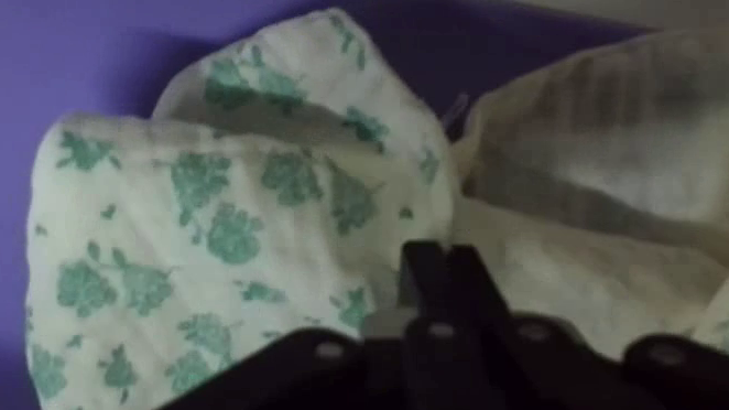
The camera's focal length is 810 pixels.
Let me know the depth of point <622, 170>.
22.7 centimeters
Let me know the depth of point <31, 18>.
20.8 centimeters
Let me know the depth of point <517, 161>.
22.3 centimeters
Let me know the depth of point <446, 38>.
21.5 centimeters
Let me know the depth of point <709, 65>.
21.5 centimeters
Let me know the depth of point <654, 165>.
22.7 centimeters
